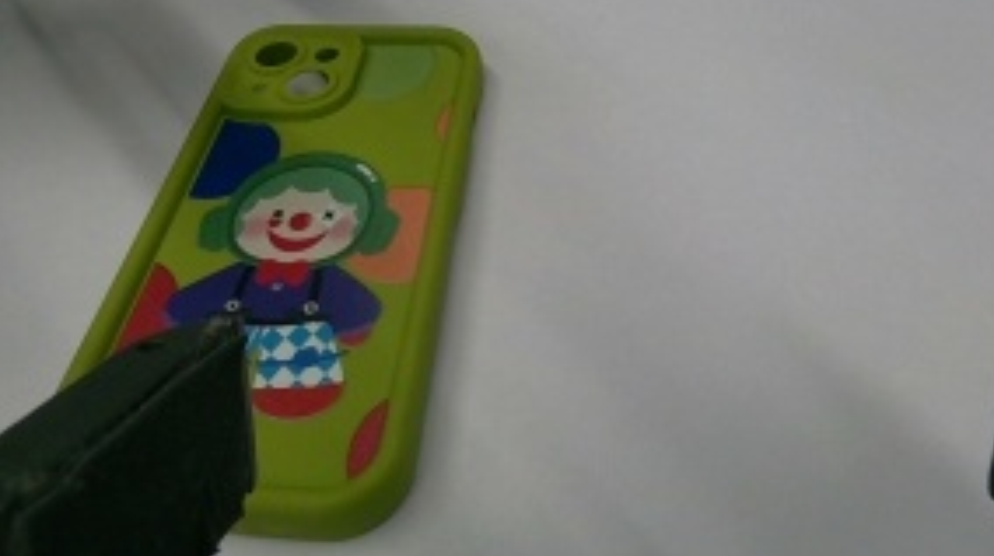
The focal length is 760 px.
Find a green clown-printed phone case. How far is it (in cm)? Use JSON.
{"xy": [295, 236], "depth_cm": 18.4}
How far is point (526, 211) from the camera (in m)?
0.201
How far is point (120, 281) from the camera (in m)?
0.176
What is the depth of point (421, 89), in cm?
21.5
